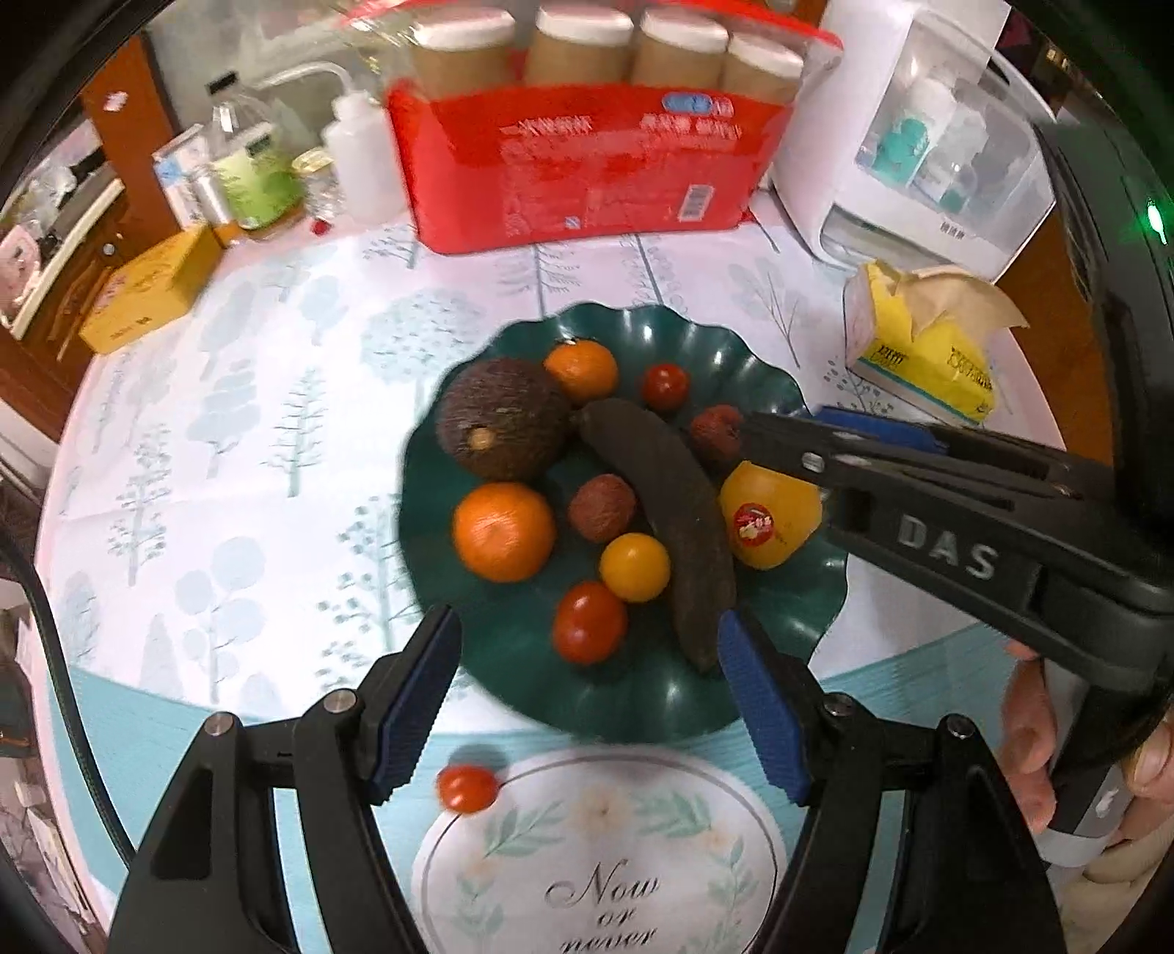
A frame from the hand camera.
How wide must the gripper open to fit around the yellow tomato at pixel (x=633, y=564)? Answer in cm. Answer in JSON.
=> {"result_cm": 3.2}
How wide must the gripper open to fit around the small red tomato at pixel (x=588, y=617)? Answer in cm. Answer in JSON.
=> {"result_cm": 3.2}
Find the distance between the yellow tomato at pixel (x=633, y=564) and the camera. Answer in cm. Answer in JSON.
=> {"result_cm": 19.0}
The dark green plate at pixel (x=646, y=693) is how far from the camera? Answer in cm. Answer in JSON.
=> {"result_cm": 19.6}
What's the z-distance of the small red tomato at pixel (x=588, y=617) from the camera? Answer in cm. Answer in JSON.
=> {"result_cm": 18.9}
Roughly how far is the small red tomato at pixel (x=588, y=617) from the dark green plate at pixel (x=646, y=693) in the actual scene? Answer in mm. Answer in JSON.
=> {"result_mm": 49}
